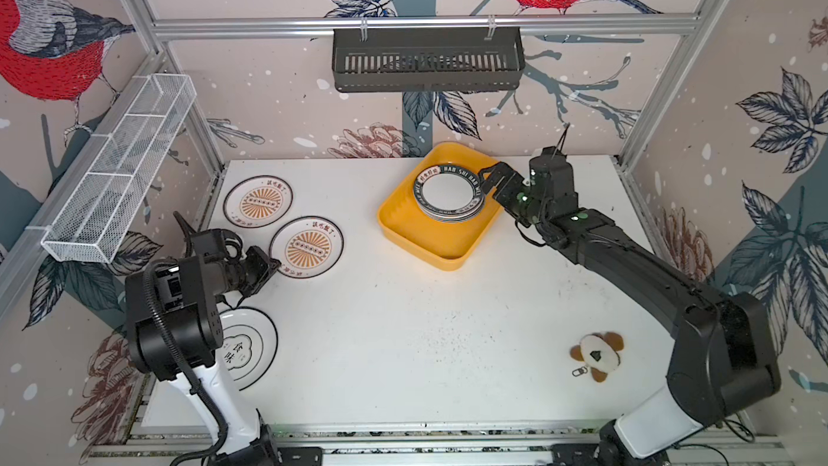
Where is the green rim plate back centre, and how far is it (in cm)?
(441, 217), 105.1 cm
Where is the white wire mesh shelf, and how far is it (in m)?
(103, 194), 0.750 m
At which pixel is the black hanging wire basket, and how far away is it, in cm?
(383, 60), 95.2 cm
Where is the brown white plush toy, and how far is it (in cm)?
(600, 352), 84.5 cm
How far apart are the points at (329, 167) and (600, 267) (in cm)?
83.4
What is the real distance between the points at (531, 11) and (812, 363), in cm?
81.6
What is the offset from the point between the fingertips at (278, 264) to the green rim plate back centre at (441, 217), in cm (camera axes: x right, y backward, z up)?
38.6, -3.9, 11.0
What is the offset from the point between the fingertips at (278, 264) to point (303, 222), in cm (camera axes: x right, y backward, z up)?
4.2, -7.2, 9.5
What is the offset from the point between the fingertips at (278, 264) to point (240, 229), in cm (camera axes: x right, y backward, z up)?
-11.1, -5.9, 7.8
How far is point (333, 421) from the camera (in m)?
0.807
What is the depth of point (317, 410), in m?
0.827
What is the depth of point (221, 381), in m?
0.560
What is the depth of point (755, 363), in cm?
45.9
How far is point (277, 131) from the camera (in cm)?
119.2
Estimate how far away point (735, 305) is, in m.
0.464
